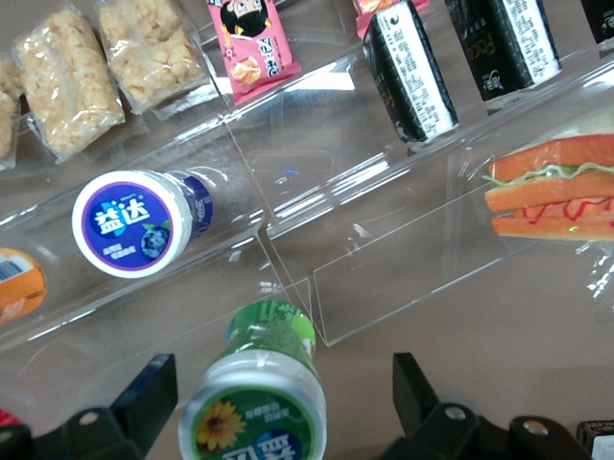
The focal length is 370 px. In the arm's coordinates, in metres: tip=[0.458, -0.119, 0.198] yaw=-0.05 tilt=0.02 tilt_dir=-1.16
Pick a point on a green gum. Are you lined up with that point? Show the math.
Green gum: pixel (257, 403)
Spot straight below the gripper: (288, 357)
Offset right in the picture ≈ -0.010 m
Offset up in the picture ≈ -0.005 m
Picture right, in the arm's axes = (cos(yaw), sin(yaw)) = (cos(-0.05), sin(-0.05)) = (0.999, -0.050)
Picture up, in the arm's axes = (-sin(yaw), cos(yaw)) = (0.050, 0.999)
Move = offset right × picture right + offset up × picture up = -0.010 × (0.999, -0.050) + (-0.005) × (0.050, 0.999) = (-0.010, -0.004) m
Goal = tip + move = (0.458, -0.119) + (-0.010, -0.004) = (0.448, -0.123) m
Distance to move = √((-0.010)² + (-0.004)²) = 0.011 m
Lined up (within 0.02 m)? 0.011 < 0.02, so yes
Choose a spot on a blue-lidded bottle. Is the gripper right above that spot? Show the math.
Blue-lidded bottle: pixel (135, 223)
Spot straight below the gripper: (288, 357)
Offset right in the picture ≈ -0.077 m
Offset up in the picture ≈ 0.053 m
Picture right, in the arm's axes = (cos(yaw), sin(yaw)) = (cos(-0.05), sin(-0.05)) = (0.999, -0.050)
Picture up, in the arm's axes = (-sin(yaw), cos(yaw)) = (0.050, 0.999)
Move = offset right × picture right + offset up × picture up = -0.077 × (0.999, -0.050) + 0.053 × (0.050, 0.999) = (-0.074, 0.057) m
Goal = tip + move = (0.458, -0.119) + (-0.074, 0.057) = (0.384, -0.062) m
Distance to move = √((-0.074)² + 0.057²) = 0.093 m
Lined up (within 0.02 m)? 0.093 ≥ 0.02, so no
